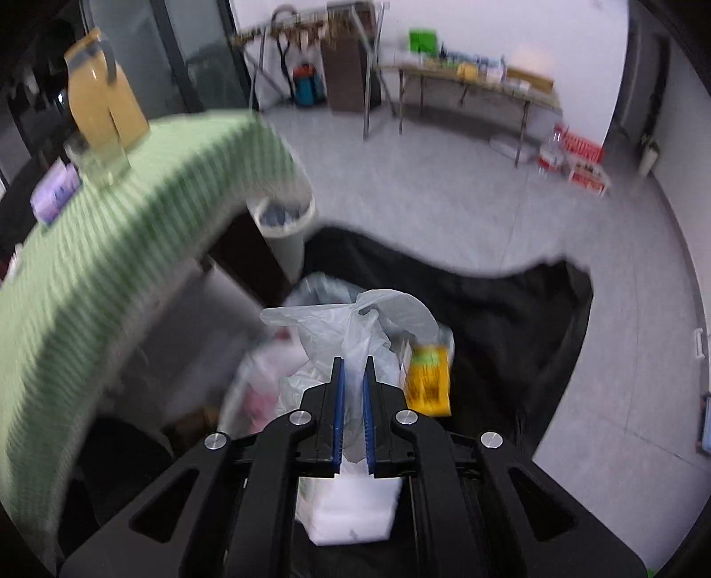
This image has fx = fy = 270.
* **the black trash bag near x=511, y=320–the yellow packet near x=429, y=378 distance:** 0.165m
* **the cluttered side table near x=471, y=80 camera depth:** 1.074m
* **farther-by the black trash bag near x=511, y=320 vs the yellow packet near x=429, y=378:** 0.074m
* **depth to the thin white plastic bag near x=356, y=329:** 0.124m
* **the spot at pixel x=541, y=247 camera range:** 1.026m
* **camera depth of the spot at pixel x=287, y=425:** 0.072m
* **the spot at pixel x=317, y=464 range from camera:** 0.062m
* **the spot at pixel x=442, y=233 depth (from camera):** 1.125m
